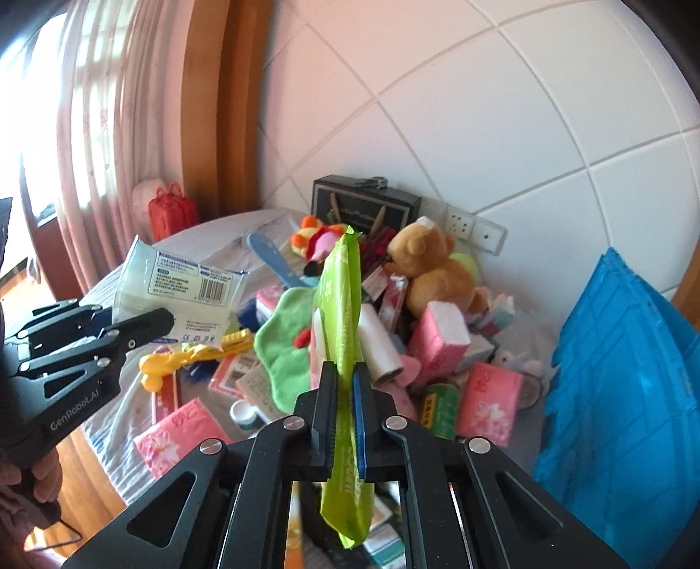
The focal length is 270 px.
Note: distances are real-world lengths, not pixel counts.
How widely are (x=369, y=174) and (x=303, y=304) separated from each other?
1.795ft

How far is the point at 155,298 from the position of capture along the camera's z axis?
12.9cm

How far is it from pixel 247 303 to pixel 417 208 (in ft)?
1.476

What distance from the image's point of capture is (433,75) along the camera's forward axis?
0.478m

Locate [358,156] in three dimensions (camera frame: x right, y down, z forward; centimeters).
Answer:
(4.3, -40.5, 70.2)

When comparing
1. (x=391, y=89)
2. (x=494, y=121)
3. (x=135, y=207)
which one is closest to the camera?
(x=494, y=121)

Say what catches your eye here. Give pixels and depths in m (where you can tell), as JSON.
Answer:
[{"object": "brown teddy bear", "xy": [430, 267], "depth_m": 0.389}, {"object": "white paper roll", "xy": [380, 345], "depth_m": 0.307}, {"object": "yellow plastic duck-shaped grabber", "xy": [183, 357], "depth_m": 0.323}, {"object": "green packet", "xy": [344, 349]}, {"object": "blue plastic crate", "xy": [622, 372]}]

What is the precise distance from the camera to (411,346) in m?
0.390

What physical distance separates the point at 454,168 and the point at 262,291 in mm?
546

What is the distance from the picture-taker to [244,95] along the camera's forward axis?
25.59 inches

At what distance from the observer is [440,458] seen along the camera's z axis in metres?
0.057

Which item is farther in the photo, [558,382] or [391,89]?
[391,89]

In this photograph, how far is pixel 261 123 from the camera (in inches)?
31.11

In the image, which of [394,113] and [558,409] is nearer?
[558,409]

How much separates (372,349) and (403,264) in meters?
0.156

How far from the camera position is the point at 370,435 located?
0.229 feet

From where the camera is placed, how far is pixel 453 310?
1.180ft

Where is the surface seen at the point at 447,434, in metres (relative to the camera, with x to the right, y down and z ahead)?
(0.120, 0.157, 0.268)
